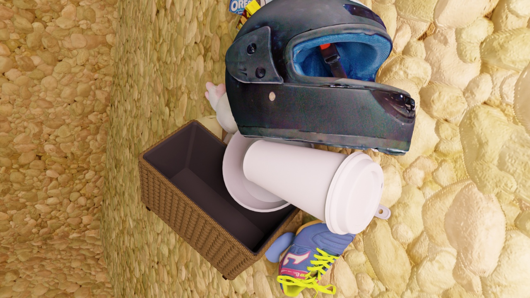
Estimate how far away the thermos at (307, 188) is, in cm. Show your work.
Opposite edges: (243, 173), (382, 190)
Actual span across the line of sight ≈ 23.5 cm
Span in pixels = √((382 − 243)² + (190 − 173)²) = 140 px
Focal length ≈ 380 px
Depth = focal length × actual span / span in pixels = 380 × 23.5 / 140 = 63.8 cm
